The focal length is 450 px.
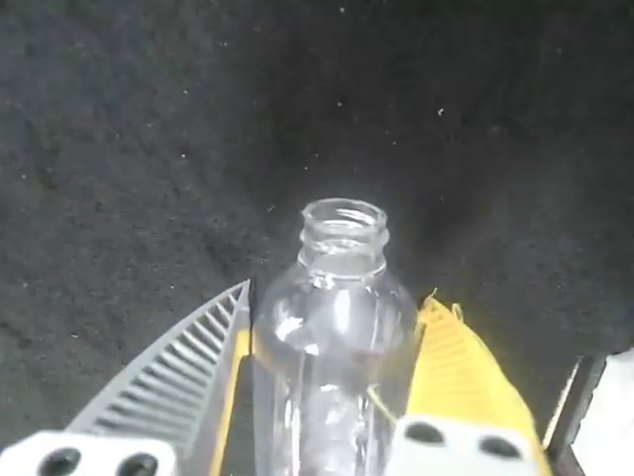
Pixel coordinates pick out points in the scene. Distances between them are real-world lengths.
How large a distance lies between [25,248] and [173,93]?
79 mm

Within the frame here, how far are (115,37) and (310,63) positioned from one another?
0.055 meters

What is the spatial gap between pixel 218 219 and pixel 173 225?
1.5cm

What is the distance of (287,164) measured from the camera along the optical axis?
0.456 feet

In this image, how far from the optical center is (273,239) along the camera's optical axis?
0.491ft

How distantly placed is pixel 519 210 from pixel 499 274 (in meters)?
0.023

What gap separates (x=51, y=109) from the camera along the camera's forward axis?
0.135 metres

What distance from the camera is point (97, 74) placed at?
130mm

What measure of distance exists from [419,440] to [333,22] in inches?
4.08

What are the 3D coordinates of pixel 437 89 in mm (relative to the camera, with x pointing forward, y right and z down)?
(129, 34, -42)

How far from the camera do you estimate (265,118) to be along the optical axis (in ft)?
0.437

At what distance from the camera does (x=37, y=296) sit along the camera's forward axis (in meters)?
0.163

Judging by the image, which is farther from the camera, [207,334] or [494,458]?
[207,334]

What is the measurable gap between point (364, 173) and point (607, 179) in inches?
2.83

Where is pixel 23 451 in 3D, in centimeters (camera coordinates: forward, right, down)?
(6.8, -4.5, 3.3)

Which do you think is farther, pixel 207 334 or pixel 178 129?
pixel 178 129

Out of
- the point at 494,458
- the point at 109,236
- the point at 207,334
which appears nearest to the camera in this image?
the point at 494,458

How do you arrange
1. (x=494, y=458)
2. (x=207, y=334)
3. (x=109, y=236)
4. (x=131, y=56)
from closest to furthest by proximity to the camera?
(x=494, y=458) → (x=207, y=334) → (x=131, y=56) → (x=109, y=236)

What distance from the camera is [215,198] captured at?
0.145 metres

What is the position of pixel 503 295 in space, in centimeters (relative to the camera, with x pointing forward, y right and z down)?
(15.5, 6.3, 1.9)

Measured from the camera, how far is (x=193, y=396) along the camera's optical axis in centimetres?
8.9

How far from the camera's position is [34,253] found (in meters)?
0.156
